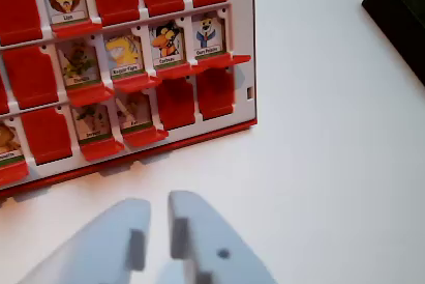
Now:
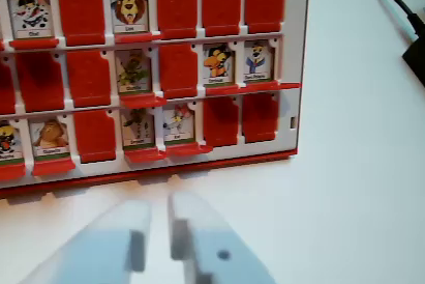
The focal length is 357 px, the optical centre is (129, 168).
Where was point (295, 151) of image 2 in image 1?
[255, 121]
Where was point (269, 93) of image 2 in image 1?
[222, 68]
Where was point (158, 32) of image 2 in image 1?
[98, 18]
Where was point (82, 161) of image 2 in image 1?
[37, 162]
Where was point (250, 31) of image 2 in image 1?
[196, 5]
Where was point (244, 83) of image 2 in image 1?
[196, 60]
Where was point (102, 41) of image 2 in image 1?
[40, 36]
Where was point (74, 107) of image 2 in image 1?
[20, 109]
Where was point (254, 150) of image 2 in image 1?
[213, 126]
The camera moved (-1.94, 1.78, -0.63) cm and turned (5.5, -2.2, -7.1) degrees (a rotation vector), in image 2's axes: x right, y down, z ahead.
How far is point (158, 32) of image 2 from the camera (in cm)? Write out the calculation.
Match in image 1: (98, 18)
Lens distortion: small
Corrected for the turn = (98, 18) rotated by (-5.5, 2.2, 7.1) degrees = (129, 55)
Disparity in x = 129 − 158 = -29 px
Pixels from centre = 129 − 129 = 0 px
Depth = (focal length × move right − pixels from centre × move ahead) ÷ disparity = (357 × (-1.94) − 0 × (-0.63)) ÷ (-29) = (-692.58 − 0) ÷ (-29) = -692.58 ÷ (-29) = 23.9 cm
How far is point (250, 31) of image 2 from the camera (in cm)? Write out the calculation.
Match in image 1: (196, 5)
Lens distortion: small
Corrected for the turn = (196, 5) rotated by (-5.5, 2.2, 7.1) degrees = (225, 53)
Disparity in x = 225 − 250 = -25 px
Pixels from centre = 225 − 129 = 96 px
Depth = (focal length × move right − pixels from centre × move ahead) ÷ disparity = (357 × (-1.94) − 96 × (-0.63)) ÷ (-25) = (-692.58 − (-60.48)) ÷ (-25) = -632.1 ÷ (-25) = 25.3 cm
